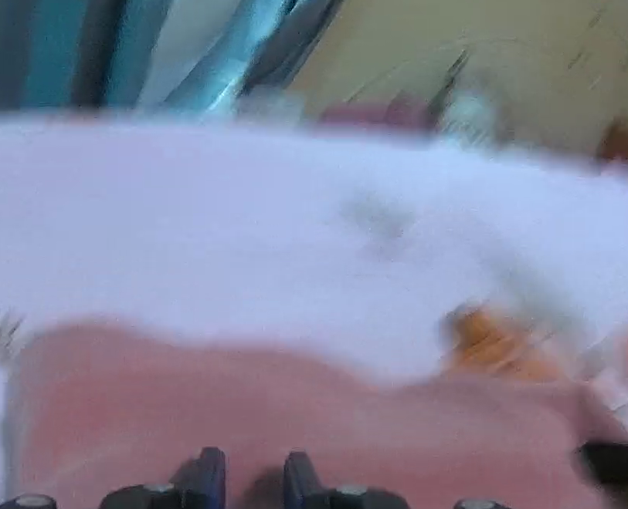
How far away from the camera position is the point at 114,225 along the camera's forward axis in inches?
11.82

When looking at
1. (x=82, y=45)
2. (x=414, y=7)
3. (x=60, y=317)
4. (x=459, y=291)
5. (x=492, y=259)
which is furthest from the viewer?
(x=414, y=7)

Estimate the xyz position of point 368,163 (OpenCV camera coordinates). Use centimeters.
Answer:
(4.7, -7.8, 48.0)

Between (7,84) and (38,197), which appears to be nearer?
(38,197)

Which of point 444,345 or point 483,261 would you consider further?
point 483,261

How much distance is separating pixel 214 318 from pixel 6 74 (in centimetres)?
98.6

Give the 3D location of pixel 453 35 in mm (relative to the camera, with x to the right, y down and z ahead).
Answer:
(363, -571, 1376)

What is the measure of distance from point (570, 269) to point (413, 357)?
0.852 ft

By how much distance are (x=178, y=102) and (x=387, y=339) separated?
991mm

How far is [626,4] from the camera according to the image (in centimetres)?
155.0

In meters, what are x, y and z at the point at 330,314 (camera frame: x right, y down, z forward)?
(0.009, 0.032, 0.310)

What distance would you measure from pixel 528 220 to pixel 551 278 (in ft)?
0.298

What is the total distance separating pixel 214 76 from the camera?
1.162 metres

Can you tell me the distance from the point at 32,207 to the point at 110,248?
53mm

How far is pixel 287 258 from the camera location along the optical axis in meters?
0.334

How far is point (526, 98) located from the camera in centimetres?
159.2

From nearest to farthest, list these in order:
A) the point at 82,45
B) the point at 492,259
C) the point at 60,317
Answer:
the point at 60,317
the point at 492,259
the point at 82,45

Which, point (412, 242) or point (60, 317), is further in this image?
point (412, 242)

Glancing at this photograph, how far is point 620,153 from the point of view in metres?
1.868

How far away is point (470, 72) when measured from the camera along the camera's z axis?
57.26 inches

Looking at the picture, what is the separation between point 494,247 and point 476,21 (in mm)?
1140

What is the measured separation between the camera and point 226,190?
0.367 metres

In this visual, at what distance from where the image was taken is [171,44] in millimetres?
1151
